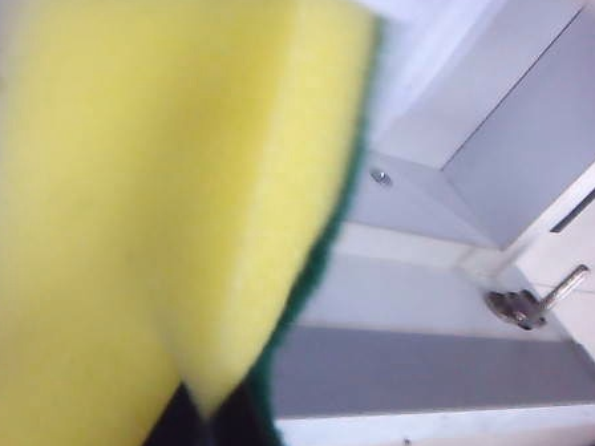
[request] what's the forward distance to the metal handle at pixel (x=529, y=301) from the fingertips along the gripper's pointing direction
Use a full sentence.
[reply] The along-axis distance from the fingertips to the metal handle at pixel (x=529, y=301) works out to 16.2 centimeters.
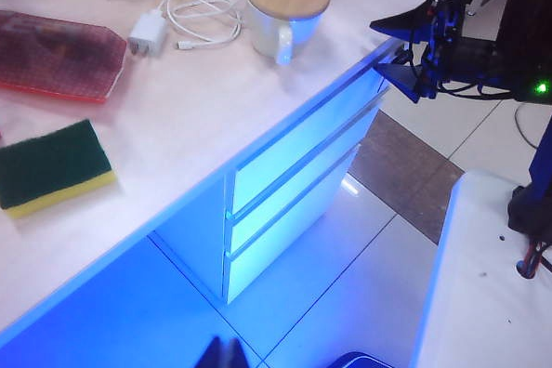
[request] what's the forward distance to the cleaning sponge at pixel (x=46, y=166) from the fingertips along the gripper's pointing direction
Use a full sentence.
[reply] The along-axis distance from the fingertips to the cleaning sponge at pixel (x=46, y=166) works out to 29.6 centimeters.
